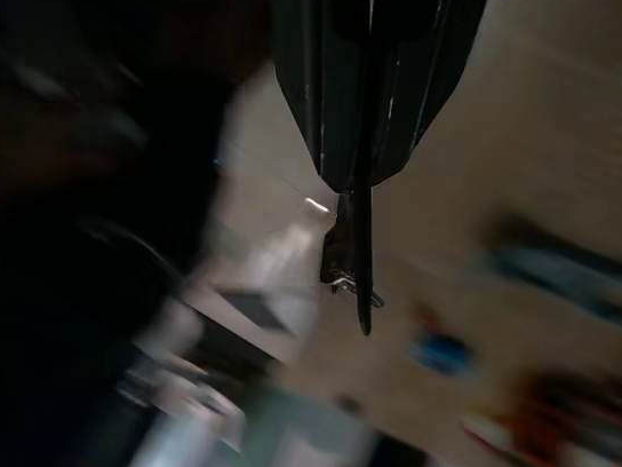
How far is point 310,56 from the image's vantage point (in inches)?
2.71

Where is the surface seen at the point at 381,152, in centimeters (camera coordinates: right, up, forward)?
(1.3, 1.5, 8.3)

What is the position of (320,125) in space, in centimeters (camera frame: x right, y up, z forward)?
(0.2, 1.9, 8.0)

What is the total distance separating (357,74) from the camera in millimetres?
70

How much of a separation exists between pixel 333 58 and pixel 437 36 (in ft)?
0.05

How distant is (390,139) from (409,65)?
0.01 meters

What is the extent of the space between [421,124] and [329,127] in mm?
16

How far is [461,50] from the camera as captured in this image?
6.9cm

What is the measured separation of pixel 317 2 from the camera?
2.49 inches

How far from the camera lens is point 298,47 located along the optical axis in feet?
0.23

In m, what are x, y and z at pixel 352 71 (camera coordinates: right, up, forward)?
(0.006, 0.025, 0.070)

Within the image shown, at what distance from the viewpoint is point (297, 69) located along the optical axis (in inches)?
2.82

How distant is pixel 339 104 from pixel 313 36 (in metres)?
0.01

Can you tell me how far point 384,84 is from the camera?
2.79 inches

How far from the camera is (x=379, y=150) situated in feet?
0.27

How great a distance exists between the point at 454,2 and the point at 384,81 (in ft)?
0.05

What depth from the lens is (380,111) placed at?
7.5 cm
